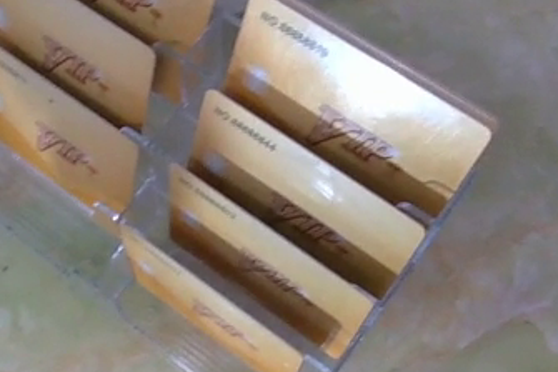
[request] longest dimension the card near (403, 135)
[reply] 8 cm
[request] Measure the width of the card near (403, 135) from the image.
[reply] 4 cm
